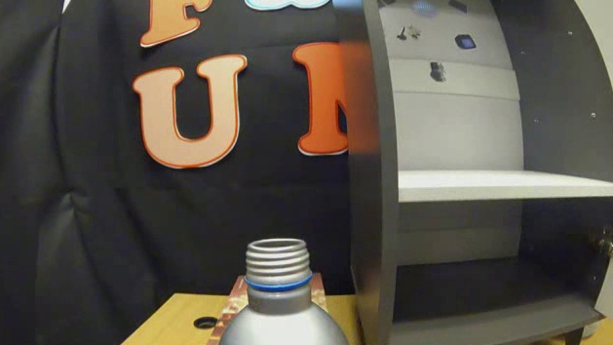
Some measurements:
closest to cam between pixel (452, 280) and pixel (414, 52)? -> Pixel (452, 280)
closest to cam between pixel (103, 244) and pixel (194, 310)? -> Pixel (194, 310)
closest to cam between pixel (71, 148) and pixel (440, 180)? -> Pixel (440, 180)
Range to pixel (57, 172) (millimeters)? -> 665 mm
